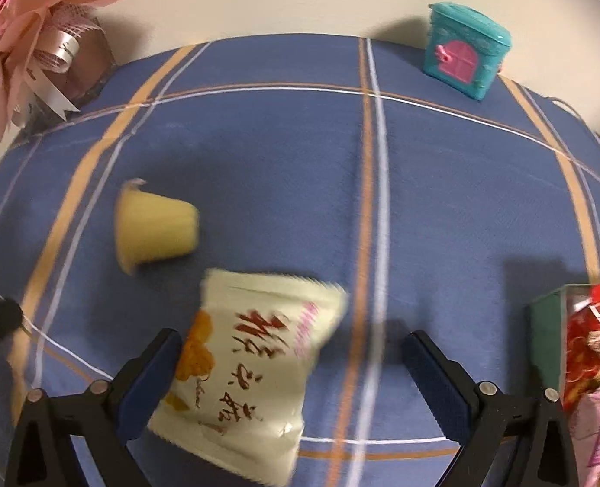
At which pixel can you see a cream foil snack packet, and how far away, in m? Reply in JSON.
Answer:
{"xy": [252, 372], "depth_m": 0.088}

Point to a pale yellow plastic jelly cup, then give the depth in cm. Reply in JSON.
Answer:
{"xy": [154, 225], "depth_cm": 10.9}

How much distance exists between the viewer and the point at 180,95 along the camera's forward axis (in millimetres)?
202

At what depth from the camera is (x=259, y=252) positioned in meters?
0.130

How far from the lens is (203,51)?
9.86 inches

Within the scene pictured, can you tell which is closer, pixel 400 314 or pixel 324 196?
pixel 400 314

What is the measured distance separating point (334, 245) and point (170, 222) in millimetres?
80

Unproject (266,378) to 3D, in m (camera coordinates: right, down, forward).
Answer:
(-0.012, 0.049, 0.087)

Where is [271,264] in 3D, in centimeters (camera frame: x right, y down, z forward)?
(-1.4, 1.0, 12.8)

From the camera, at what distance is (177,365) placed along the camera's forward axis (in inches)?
3.56

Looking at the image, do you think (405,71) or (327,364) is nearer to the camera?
(327,364)

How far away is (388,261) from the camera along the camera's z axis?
0.126 meters

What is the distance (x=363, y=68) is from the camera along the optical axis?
0.678 feet

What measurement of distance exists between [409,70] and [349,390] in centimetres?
27.6

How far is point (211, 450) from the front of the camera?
0.075 m

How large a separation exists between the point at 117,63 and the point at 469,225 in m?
0.505

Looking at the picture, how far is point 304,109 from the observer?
175 mm

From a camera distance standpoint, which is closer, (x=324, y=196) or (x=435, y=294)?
(x=435, y=294)

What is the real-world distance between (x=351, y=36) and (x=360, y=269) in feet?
0.981
